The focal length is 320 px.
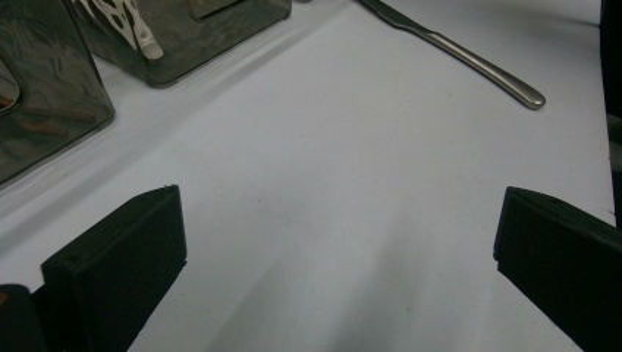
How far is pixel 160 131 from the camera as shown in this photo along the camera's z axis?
0.176 metres

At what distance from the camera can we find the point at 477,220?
6.43 inches

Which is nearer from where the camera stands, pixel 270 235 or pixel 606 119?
pixel 270 235

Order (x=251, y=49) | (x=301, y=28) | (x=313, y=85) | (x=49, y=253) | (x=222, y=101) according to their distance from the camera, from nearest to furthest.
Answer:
(x=49, y=253), (x=222, y=101), (x=313, y=85), (x=251, y=49), (x=301, y=28)

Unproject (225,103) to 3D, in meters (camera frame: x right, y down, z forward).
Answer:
(-0.053, -0.045, 0.197)

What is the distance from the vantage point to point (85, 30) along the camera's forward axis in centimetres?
19.6

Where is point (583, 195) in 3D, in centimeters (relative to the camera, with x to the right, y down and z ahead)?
(15.9, 1.2, 18.4)

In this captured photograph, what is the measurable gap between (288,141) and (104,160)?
0.094 metres

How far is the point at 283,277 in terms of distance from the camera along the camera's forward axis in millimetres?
132

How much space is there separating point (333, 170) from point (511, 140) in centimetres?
12.6

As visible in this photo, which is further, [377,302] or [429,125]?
[429,125]

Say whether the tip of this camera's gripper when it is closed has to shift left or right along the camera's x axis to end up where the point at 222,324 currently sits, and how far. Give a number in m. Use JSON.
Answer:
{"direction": "left", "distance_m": 0.043}

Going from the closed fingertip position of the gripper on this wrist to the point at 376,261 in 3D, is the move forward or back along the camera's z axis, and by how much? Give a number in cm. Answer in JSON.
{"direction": "forward", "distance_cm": 2.9}

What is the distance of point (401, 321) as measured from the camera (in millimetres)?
127

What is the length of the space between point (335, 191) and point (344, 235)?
1.00 inches

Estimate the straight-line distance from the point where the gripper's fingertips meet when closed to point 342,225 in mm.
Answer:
42

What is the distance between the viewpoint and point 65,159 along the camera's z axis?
0.157 meters

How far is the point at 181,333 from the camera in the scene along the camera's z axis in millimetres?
115

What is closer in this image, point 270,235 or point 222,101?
point 270,235

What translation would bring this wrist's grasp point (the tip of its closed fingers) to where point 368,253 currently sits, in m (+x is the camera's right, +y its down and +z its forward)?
(0.017, 0.027, 0.031)

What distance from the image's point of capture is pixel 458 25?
1.017 feet

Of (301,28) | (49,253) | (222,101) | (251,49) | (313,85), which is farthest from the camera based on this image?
(301,28)

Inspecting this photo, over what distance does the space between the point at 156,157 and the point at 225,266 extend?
72 millimetres

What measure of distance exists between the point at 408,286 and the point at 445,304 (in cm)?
1.6

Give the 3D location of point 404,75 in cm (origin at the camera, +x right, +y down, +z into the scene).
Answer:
(7.1, -7.7, 24.2)

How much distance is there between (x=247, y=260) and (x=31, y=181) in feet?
0.357

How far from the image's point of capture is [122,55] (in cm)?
19.3
